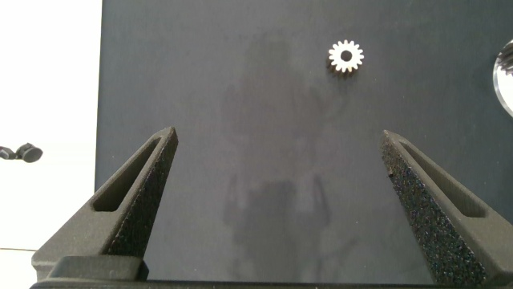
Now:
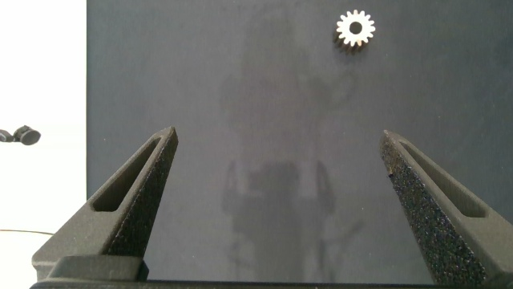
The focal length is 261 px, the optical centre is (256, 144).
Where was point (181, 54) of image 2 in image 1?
[187, 78]
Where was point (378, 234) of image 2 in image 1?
[372, 246]
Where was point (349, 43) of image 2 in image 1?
[340, 69]
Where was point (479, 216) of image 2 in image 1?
on the gripper
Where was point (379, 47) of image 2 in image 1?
[368, 73]
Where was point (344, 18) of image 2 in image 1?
[336, 46]
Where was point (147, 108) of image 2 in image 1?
[153, 127]
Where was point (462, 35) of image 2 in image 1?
[441, 63]
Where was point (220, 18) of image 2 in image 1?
[223, 46]
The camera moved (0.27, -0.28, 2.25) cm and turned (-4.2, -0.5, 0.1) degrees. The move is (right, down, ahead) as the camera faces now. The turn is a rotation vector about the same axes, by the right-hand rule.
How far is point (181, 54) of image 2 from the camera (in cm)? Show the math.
Same point in image 1: (187, 78)
Lens distortion: small
With the camera's turn undone = (187, 78) rotated by (4.2, 0.5, -0.1) degrees = (188, 58)
Parallax in x = 188 - 181 = 7 px, too small to triangulate
Depth by eye ≈ 33.7 cm
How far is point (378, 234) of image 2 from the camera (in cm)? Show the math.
Same point in image 1: (372, 246)
Lens distortion: small
With the camera's turn undone = (372, 246) rotated by (4.2, 0.5, -0.1) degrees = (372, 225)
Parallax in y = 225 - 234 = -9 px, too small to triangulate
Depth by eye ≈ 30.7 cm
